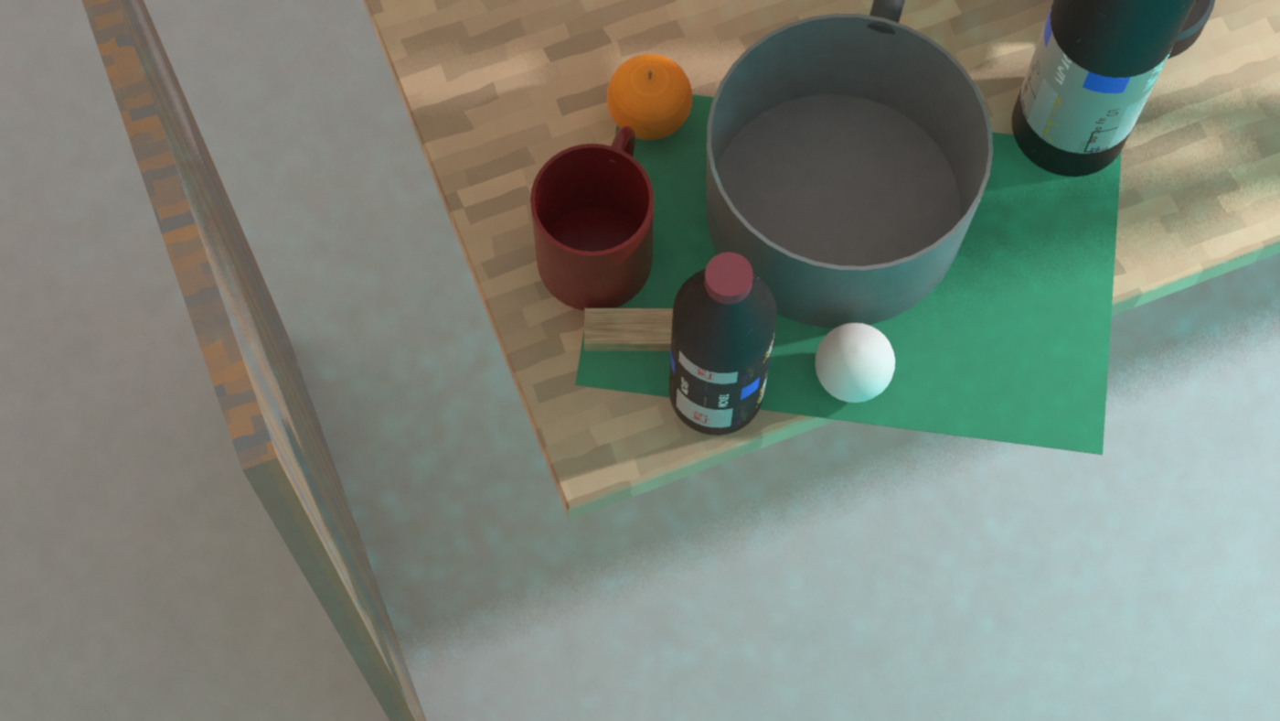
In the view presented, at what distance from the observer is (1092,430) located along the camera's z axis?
1.478 metres

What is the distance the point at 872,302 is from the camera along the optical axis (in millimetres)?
1461

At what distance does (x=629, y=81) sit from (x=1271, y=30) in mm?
508

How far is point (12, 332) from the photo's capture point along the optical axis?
2.354 m

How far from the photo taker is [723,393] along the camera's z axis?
4.571ft

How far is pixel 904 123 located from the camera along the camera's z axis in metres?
1.560

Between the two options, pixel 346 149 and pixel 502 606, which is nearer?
pixel 502 606

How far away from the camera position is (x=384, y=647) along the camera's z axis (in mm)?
1722

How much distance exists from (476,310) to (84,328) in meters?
0.450

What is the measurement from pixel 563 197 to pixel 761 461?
33.60 inches

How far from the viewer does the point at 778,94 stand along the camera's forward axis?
1.550 m

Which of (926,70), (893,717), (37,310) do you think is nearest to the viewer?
(926,70)

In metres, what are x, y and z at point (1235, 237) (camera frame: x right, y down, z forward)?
(0.445, -0.092, 1.534)

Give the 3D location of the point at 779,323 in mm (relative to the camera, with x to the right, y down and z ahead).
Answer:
(102, -27, 1507)

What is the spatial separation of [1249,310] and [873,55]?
1024mm

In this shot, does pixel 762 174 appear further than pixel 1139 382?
No

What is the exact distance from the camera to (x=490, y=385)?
2.332 m
